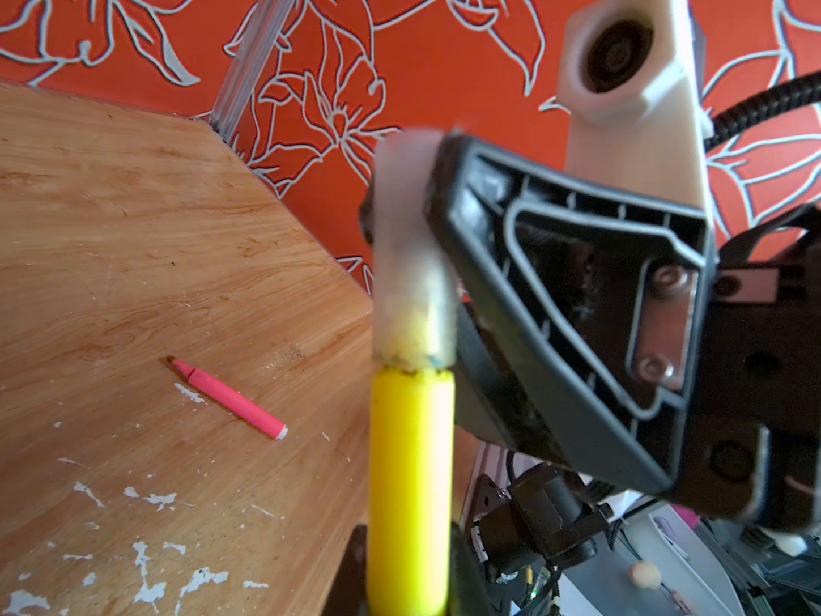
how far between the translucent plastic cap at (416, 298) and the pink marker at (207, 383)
~336 mm
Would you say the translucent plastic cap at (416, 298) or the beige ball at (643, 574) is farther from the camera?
the beige ball
